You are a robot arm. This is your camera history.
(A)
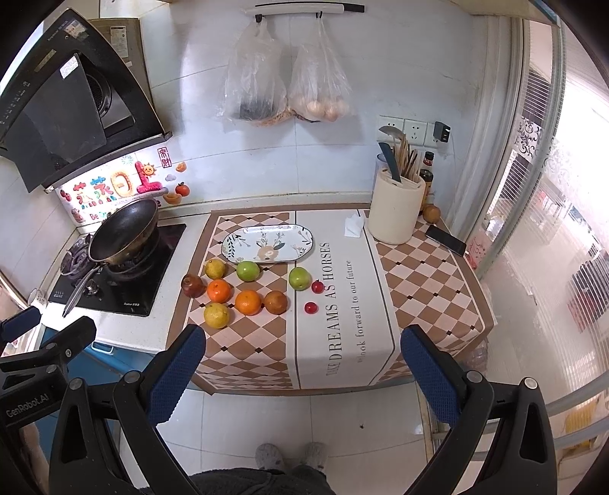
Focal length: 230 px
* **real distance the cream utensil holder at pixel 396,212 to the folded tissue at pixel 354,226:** 16.0 cm
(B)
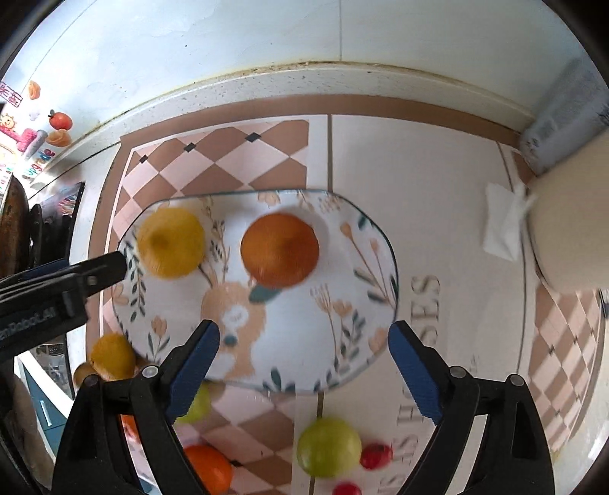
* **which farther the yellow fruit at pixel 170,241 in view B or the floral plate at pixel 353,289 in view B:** the floral plate
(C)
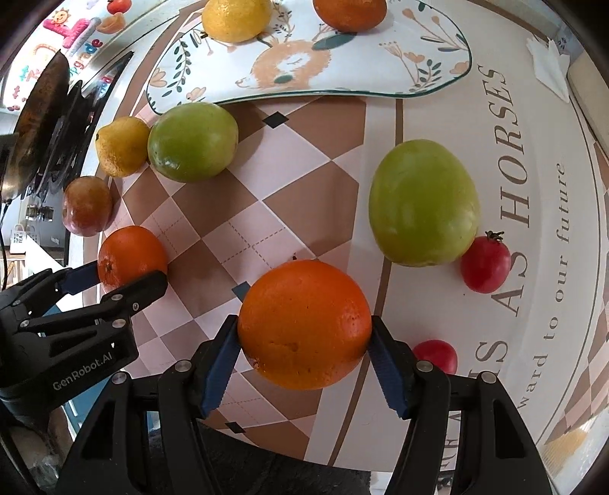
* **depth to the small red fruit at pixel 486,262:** 9.3 cm
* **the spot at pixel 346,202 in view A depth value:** 85.9 cm
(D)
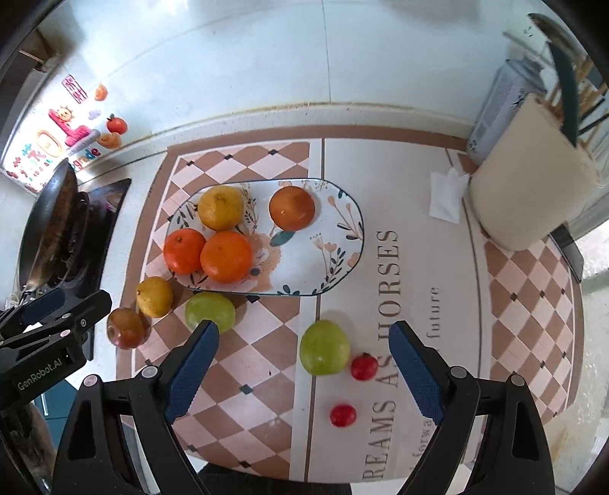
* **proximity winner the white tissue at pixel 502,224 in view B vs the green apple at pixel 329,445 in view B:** the green apple
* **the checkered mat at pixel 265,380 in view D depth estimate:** 25.8 cm
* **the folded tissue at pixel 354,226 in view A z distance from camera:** 74.3 cm
